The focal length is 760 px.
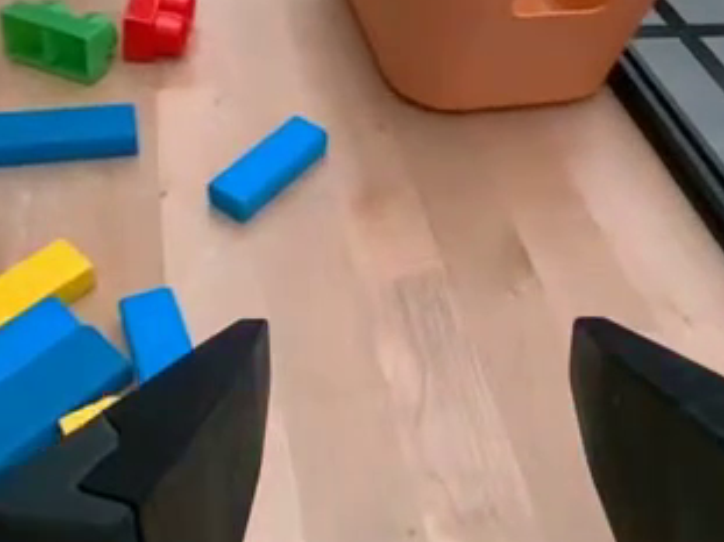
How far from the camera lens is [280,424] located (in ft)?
1.068

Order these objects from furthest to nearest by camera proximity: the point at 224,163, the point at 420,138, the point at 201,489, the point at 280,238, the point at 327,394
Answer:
the point at 420,138
the point at 224,163
the point at 280,238
the point at 327,394
the point at 201,489

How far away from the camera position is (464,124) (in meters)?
0.465

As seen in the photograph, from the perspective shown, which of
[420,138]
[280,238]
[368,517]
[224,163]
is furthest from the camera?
[420,138]

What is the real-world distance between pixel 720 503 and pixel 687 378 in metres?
0.017

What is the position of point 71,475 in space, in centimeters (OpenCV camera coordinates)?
(-2.4, 1.7, 6.3)

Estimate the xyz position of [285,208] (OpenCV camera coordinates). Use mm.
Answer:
(-42, -34, 405)

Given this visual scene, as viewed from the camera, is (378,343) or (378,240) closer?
(378,343)

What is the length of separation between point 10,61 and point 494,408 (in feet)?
1.180

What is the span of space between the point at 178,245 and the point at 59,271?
0.196ft

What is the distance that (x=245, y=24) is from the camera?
510mm

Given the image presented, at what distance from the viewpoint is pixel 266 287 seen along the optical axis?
1.215ft

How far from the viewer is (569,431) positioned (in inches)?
13.28

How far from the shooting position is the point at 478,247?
15.78 inches

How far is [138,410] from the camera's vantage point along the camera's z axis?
0.076 metres

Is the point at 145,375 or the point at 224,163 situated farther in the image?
the point at 224,163

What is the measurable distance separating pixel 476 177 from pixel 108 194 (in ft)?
0.672

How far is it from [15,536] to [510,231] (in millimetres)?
383

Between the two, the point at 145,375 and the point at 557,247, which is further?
the point at 557,247

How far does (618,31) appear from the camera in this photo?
0.436 meters

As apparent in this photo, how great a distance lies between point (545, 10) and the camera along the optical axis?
0.414m

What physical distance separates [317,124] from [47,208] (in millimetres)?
161

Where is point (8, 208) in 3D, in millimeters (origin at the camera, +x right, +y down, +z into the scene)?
(-183, -33, 385)
